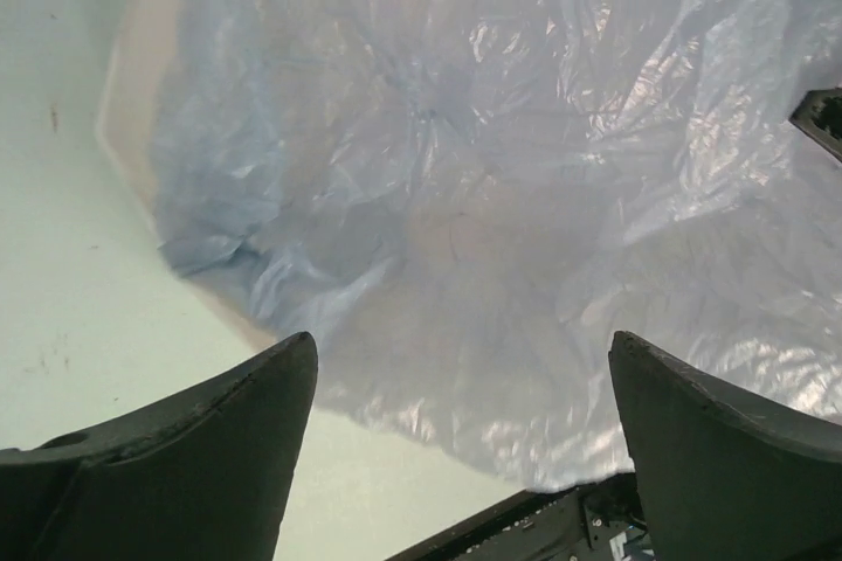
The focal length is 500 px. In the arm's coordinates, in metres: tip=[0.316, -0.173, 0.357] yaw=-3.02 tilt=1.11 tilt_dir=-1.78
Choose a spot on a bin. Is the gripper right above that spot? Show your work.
Bin: at (129, 129)
Going straight down, the gripper lands at: (250, 347)
Offset right in the picture ≈ -0.102 m
Offset up in the picture ≈ 0.176 m
Picture right, in the arm's axes = (cos(yaw), sin(yaw)) = (cos(-3.02), sin(-3.02)) = (-0.993, -0.121)
Picture up, in the arm's axes = (-sin(yaw), cos(yaw)) = (0.121, -0.993)
Move = offset right × picture right + offset up × picture up = -0.102 × (-0.993, -0.121) + 0.176 × (0.121, -0.993) = (0.123, -0.162) m
Goal = tip + move = (0.316, -0.173) + (0.123, -0.162) = (0.439, -0.335) m
Distance to move = √(0.123² + (-0.162)²) = 0.203 m
Lined up (within 0.02 m)? 0.203 ≥ 0.02, so no
